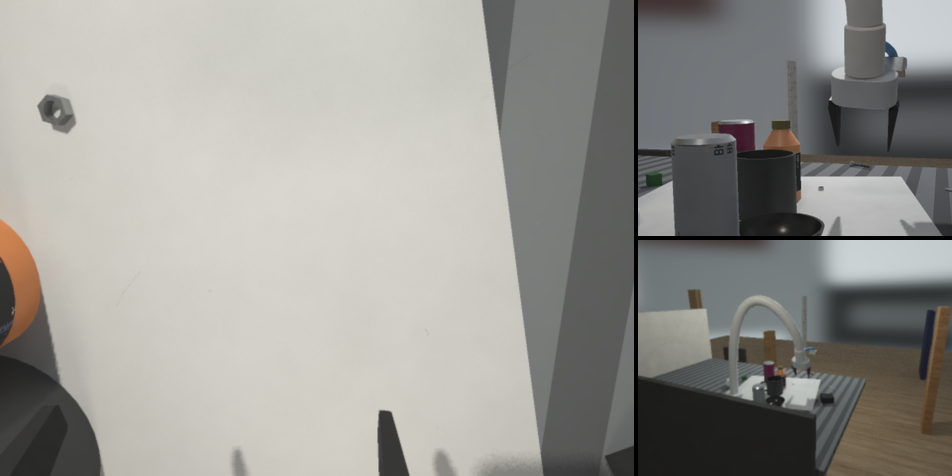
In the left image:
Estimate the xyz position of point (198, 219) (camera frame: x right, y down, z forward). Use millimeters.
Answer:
(-44, -7, 207)

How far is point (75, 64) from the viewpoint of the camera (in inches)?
7.84

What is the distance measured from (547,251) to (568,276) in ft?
0.04

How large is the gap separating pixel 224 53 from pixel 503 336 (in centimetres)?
14.1

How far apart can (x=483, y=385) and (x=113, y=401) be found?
0.488ft

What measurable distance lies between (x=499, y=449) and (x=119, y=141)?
0.18 metres

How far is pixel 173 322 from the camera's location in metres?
0.22

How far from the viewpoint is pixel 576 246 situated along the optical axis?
7.47 inches

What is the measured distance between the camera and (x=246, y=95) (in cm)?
19.3

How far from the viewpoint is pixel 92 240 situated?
0.21m

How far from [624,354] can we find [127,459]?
0.20 m

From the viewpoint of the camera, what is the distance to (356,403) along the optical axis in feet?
0.71

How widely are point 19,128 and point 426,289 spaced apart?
0.529ft

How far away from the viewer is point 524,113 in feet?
0.60

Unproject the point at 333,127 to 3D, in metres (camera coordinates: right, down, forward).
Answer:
(0.006, -0.038, 0.191)

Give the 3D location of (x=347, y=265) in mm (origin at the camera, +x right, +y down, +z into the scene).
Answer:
(11, 10, 202)

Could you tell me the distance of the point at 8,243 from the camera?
212 millimetres

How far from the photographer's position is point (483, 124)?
18.4 centimetres
